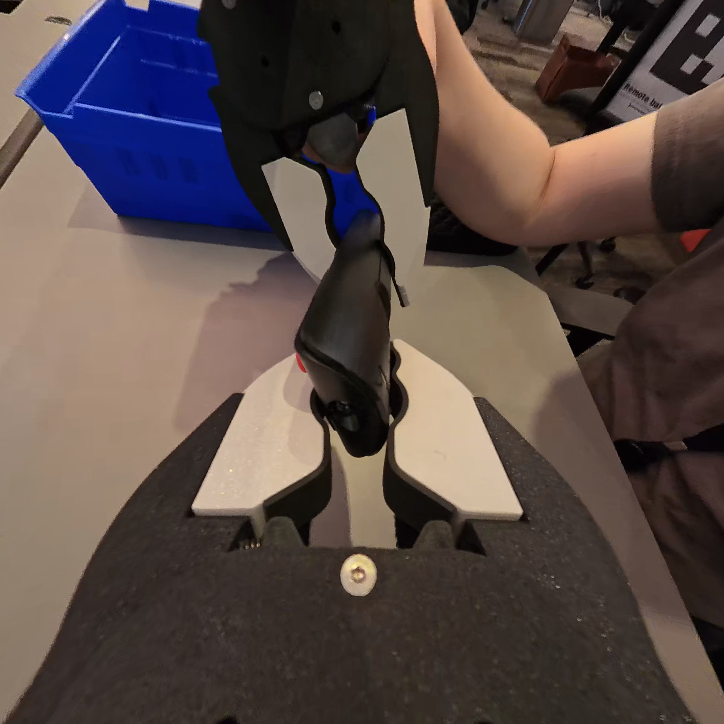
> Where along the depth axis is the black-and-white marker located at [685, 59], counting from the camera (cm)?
48.4cm
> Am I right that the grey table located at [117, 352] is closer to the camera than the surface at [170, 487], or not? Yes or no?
No
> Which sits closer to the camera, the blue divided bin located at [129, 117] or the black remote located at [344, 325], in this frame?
The black remote
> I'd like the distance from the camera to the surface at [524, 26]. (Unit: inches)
115.1in
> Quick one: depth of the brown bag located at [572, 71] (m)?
2.243m
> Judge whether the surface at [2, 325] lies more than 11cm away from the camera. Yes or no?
Yes
